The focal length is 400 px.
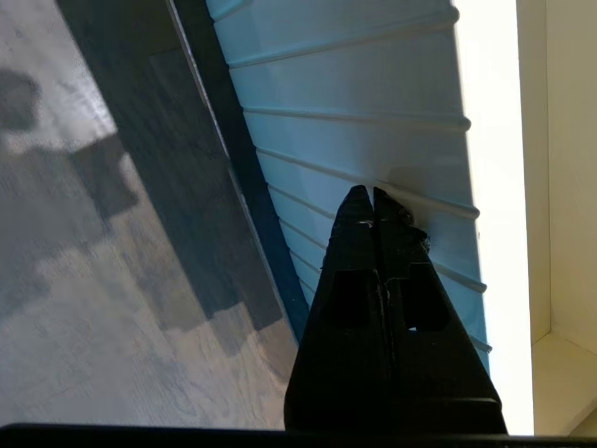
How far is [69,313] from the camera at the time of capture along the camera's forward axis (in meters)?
0.46

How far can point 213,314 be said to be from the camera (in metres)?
0.53

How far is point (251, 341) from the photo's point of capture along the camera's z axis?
1.857 feet

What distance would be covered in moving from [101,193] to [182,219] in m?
0.09

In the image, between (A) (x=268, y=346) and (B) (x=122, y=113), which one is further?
(A) (x=268, y=346)

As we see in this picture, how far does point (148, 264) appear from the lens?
47.8 centimetres

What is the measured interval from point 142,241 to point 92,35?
8.38 inches

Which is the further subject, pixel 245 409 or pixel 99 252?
pixel 245 409

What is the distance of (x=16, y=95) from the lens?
1.272 feet

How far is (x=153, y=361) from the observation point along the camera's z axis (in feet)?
1.68

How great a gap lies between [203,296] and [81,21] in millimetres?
319

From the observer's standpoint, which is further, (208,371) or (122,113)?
(208,371)

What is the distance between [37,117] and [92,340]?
0.24m

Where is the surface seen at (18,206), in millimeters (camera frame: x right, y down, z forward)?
(-270, -17, 410)

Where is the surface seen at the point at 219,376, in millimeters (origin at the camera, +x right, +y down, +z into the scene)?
(-107, 209, 559)

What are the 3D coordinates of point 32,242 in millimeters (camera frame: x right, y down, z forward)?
(-266, 19, 423)

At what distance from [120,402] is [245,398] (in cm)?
16.6

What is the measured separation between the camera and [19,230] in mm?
415

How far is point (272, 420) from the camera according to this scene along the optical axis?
2.019 feet

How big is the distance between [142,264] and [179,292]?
57 mm

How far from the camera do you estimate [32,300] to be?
436mm
